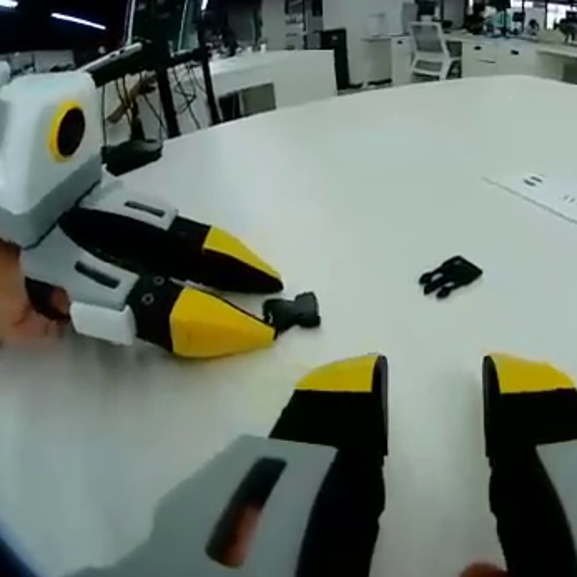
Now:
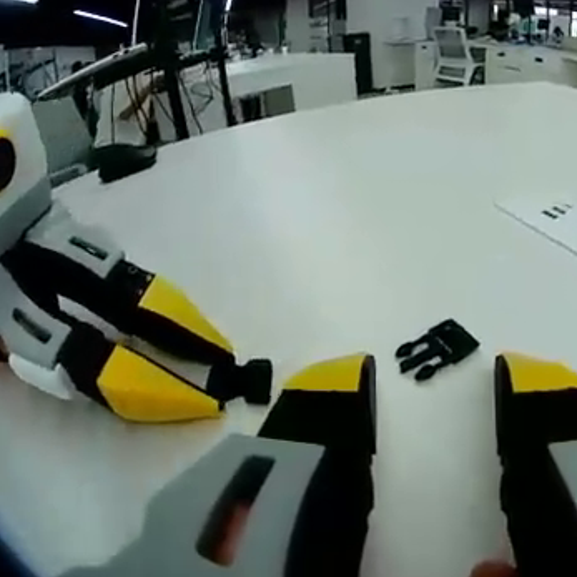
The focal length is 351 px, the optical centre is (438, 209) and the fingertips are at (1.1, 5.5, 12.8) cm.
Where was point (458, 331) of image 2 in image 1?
[465, 264]
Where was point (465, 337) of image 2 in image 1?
[471, 268]
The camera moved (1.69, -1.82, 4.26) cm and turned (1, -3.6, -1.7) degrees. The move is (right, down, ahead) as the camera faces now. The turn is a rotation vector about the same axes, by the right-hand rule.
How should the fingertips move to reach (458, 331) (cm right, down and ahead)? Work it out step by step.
Same point in image 1: (465, 264)
Lens distortion: too large to triangulate
Depth by eye: about 14.6 cm
Right of the camera: about 0.8 cm
Down from the camera: about 5.3 cm
From the fingertips = (right, down, depth) - fingertips = (0.8, 5.3, 14.6) - (1.1, 5.5, 12.8) = (-0.3, -0.2, 1.8) cm
Between the fingers? no
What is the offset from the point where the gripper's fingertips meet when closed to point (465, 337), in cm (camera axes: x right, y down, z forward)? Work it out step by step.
Same point in image 1: (471, 268)
Lens distortion: too large to triangulate
Depth by eye: about 14.4 cm
Right of the camera: about 1.1 cm
Down from the camera: about 5.5 cm
From the fingertips = (right, down, depth) - fingertips = (1.1, 5.5, 14.4) - (1.1, 5.5, 12.8) = (0.0, 0.0, 1.6) cm
Between the fingers? no
